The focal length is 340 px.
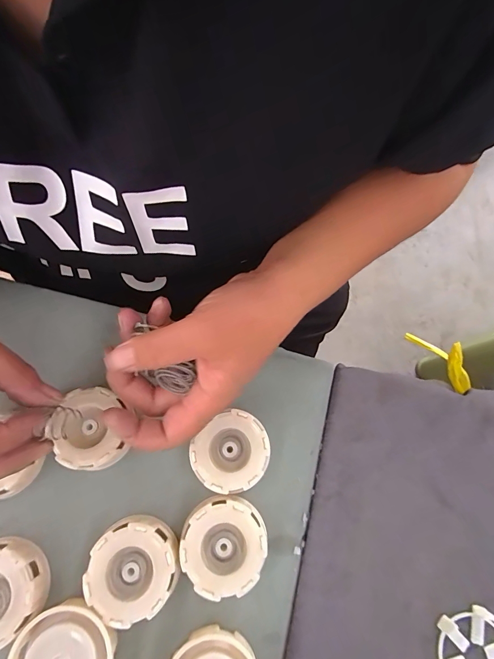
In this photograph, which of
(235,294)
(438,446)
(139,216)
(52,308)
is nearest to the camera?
(235,294)

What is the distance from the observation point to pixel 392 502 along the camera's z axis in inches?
10.51

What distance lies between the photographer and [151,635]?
234 millimetres

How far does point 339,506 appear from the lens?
10.40 inches

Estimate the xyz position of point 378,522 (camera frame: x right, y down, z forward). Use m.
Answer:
(0.101, 0.148, 0.262)

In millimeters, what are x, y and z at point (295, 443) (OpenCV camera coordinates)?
(40, 95, 284)

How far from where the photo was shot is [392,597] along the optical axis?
0.809ft

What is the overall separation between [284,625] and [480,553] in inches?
6.13

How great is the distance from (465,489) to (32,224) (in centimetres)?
37.4

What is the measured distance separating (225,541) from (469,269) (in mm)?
1176

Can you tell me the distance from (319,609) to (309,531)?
0.160 feet

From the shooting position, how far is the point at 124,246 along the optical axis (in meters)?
0.246

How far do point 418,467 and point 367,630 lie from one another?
4.70 inches

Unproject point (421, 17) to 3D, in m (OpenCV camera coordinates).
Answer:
(0.079, -0.142, 0.156)

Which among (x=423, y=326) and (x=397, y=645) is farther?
(x=423, y=326)

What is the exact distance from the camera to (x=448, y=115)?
0.203 meters

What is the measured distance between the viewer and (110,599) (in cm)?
23.0

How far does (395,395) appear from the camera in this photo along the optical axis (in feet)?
0.967

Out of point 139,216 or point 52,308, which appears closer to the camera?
point 139,216

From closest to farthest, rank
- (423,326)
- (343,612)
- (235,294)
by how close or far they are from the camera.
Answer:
(235,294), (343,612), (423,326)

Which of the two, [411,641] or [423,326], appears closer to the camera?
[411,641]

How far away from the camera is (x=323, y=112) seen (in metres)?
0.219

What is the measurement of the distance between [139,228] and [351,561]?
0.284 m
